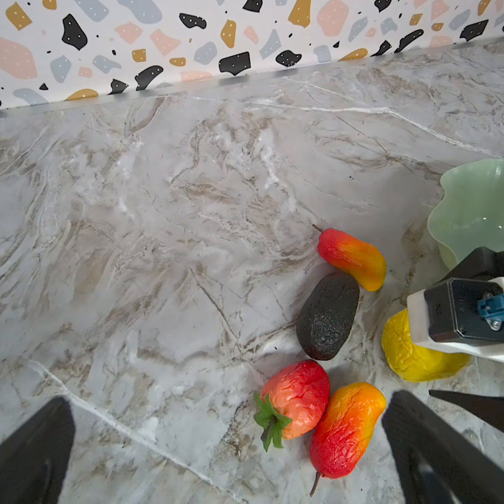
- To push the strawberry at x=293, y=397 toward the yellow fruit at x=421, y=365, should I put my hand on the left or right side of the strawberry at x=293, y=397, as seen from the camera?
- left
- In which direction, leftward or rightward from the camera, would a sideways sweep of the dark oval fruit at x=328, y=310 bring it into contact with the yellow fruit at x=421, y=365?
- rightward
